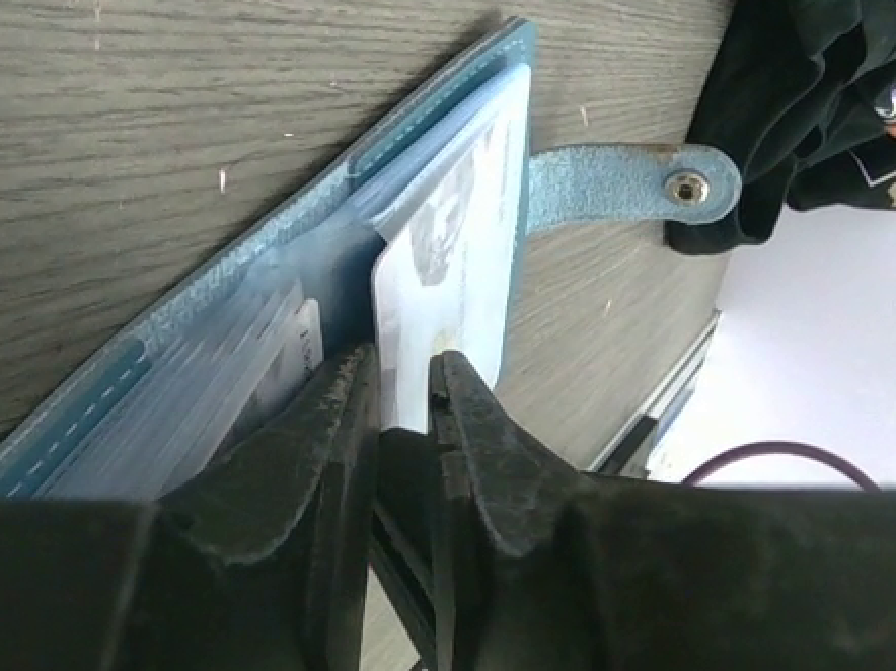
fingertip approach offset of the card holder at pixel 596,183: 6.6 cm
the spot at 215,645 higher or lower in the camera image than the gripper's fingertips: lower
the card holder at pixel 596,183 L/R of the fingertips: right
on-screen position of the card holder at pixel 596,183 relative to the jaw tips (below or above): above
